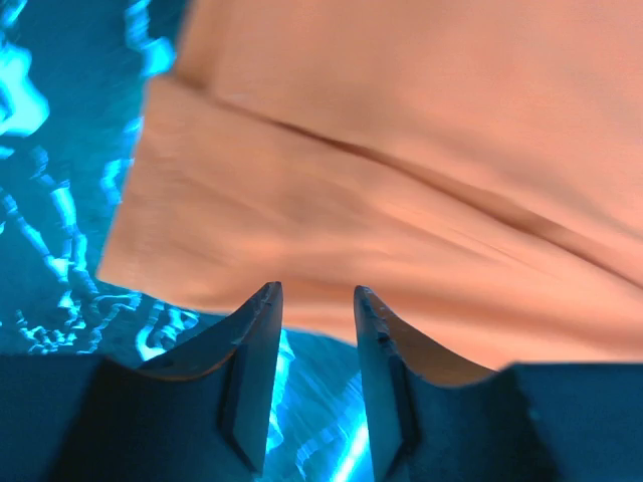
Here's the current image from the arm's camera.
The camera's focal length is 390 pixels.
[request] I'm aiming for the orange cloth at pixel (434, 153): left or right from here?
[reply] Right
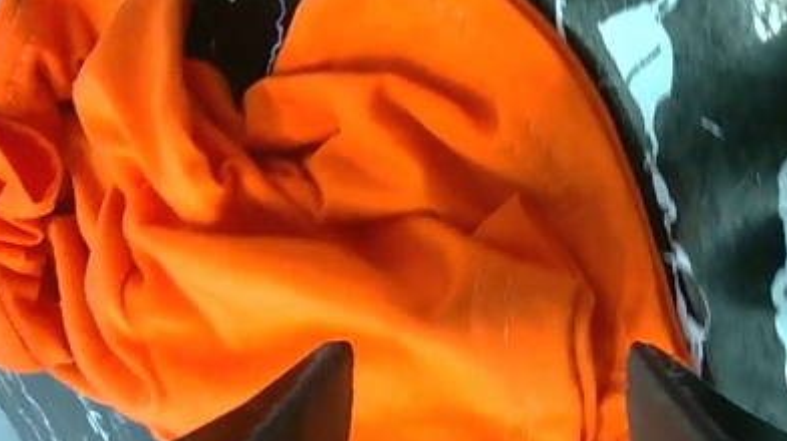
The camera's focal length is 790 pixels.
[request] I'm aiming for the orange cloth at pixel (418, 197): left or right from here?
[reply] Left
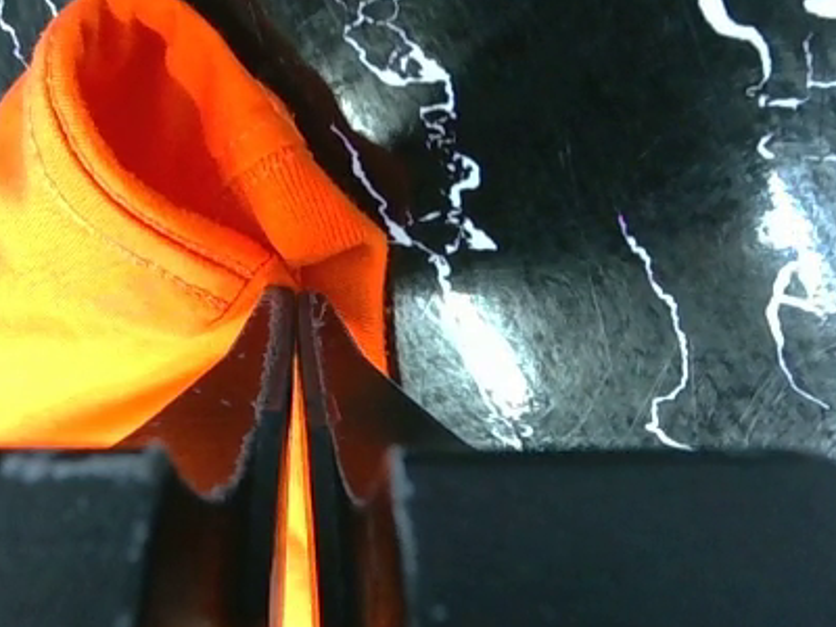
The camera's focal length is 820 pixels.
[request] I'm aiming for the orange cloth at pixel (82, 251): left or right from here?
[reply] Left
